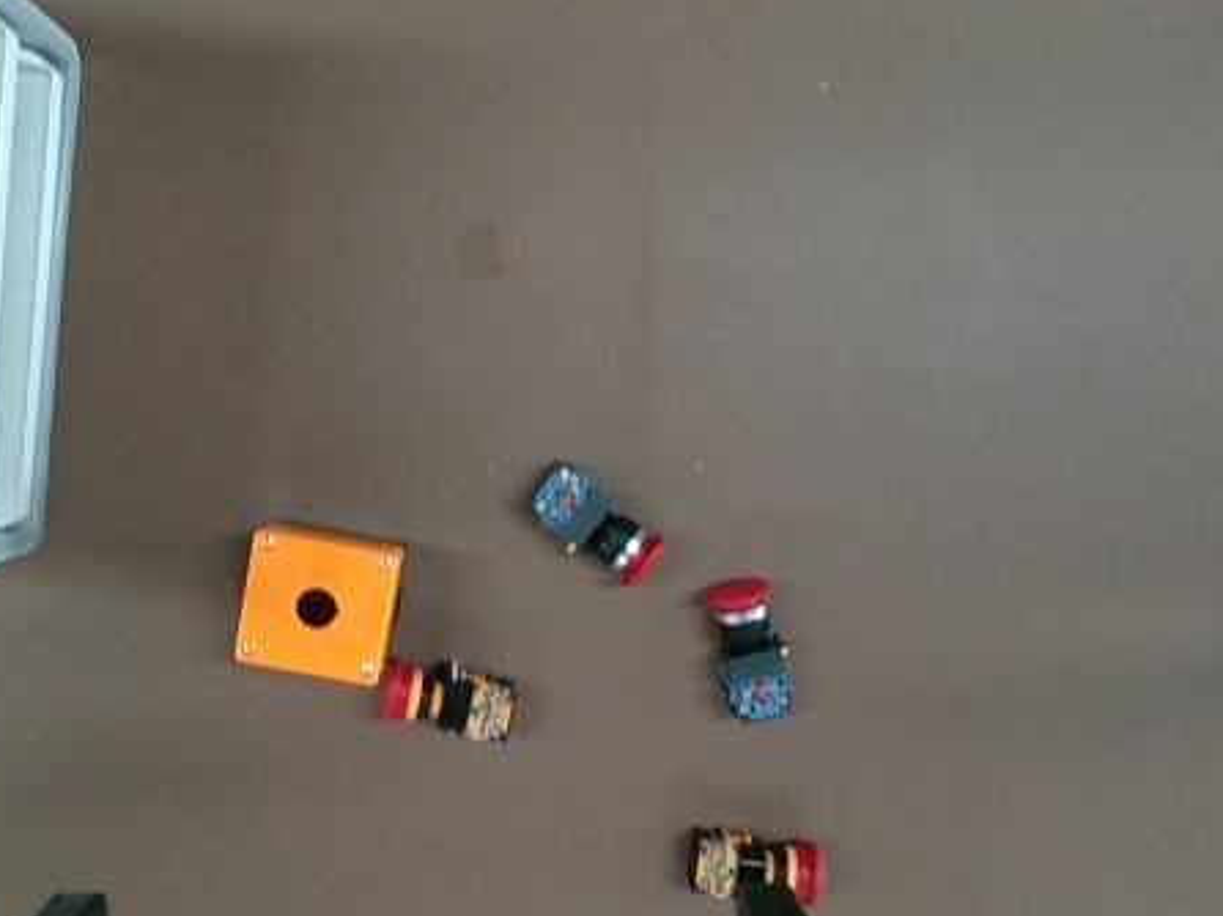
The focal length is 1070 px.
A grasp on the orange box @ <319, 588> requires a jaw opening of about 78 millimeters.
The distance between the camera and the orange box @ <319, 588> comes out to 566 millimeters.
